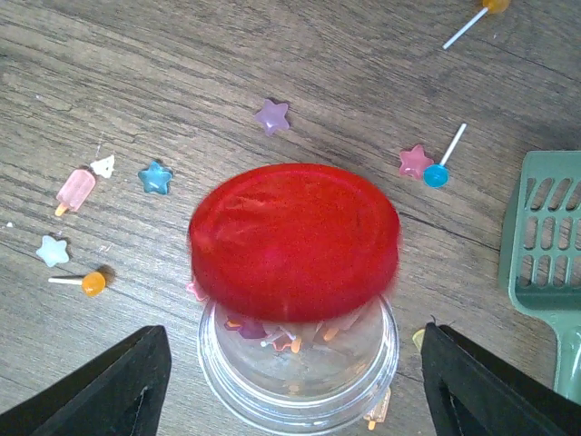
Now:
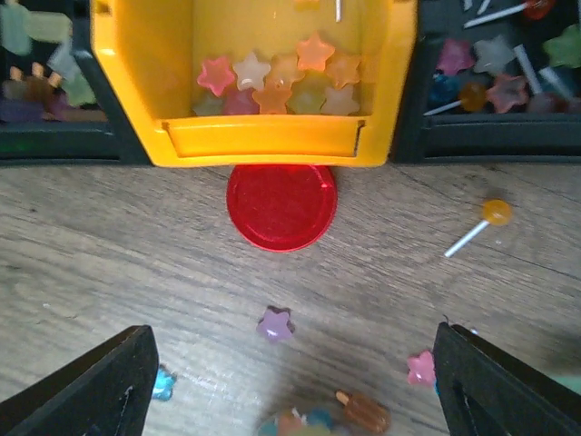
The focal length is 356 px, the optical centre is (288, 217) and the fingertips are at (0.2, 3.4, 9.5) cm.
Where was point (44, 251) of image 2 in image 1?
[34, 37]
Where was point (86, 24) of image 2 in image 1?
out of view
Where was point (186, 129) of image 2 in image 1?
out of view
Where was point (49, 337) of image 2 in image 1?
[42, 131]
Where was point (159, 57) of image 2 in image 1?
out of view
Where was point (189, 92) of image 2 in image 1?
out of view
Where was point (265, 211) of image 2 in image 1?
out of view
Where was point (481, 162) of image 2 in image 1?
out of view
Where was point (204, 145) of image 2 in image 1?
out of view
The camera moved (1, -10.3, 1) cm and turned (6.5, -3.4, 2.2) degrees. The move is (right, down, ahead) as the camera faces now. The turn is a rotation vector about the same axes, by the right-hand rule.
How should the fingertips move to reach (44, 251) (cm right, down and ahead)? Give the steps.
Match in image 1: (34, 37)
Lens distortion: small
Corrected for the turn = (34, 37) rotated by (-6.5, 3.4, -2.2) degrees = (70, 99)
Parallax in y = 99 - 251 = -152 px
Pixels from centre = 99 - 217 = -118 px
Depth = (focal length · move down - pixels from centre · move ahead) / parallax = (356 · (-10.3) - (-118) · 1) / (-152) = (-3666.8 - (-118)) / (-152) = -3548.8 / (-152) = 23.3 cm
Right of the camera ≈ -16.2 cm
Down from the camera ≈ 2.2 cm
From the fingertips = (right, down, depth) - fingertips = (-16.2, 2.2, 23.3) - (0.2, 3.4, 9.5) = (-16.4, -1.2, 13.8) cm
Between the fingers? no
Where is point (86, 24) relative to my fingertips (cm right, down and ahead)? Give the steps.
Match in image 1: out of view, so can't triangulate
Depth by eye ≈ 13.7 cm
Right of the camera ≈ -7.9 cm
Down from the camera ≈ -7.6 cm
From the fingertips = (right, down, depth) - fingertips = (-7.9, -7.6, 13.7) - (0.2, 3.4, 9.5) = (-8.1, -11.0, 4.2) cm
Between the fingers? no
